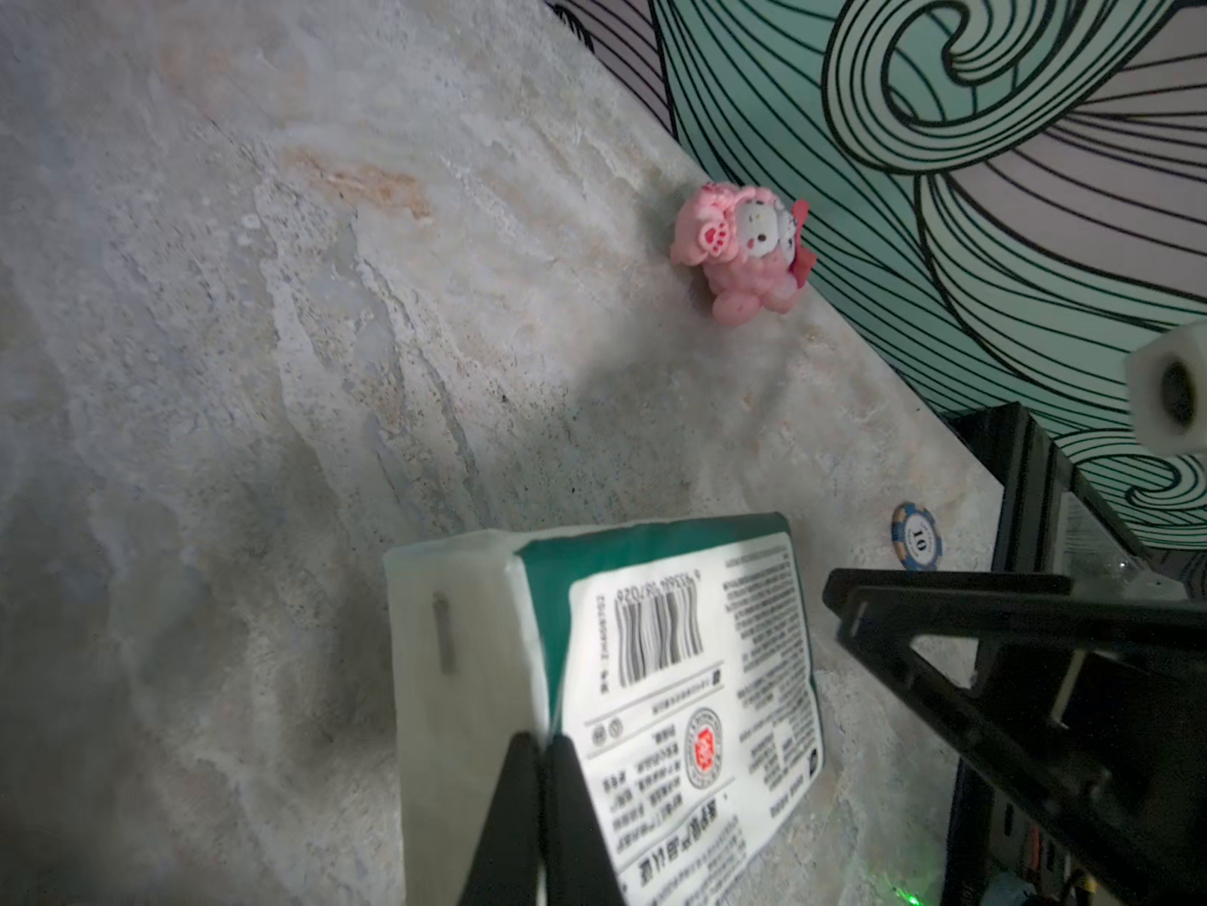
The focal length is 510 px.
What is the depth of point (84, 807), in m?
0.139
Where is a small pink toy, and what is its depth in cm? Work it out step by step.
Pixel: (738, 234)
Edges: (671, 248), (814, 264)
Span in pixels = sqrt((814 - 671)^2 + (264 - 248)^2) = 144 px
True span ≈ 7.1 cm
Distance = focal length * true span / span in pixels = 510 * 7.1 / 144 = 25.1 cm
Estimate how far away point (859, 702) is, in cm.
26.0
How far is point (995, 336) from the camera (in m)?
0.350
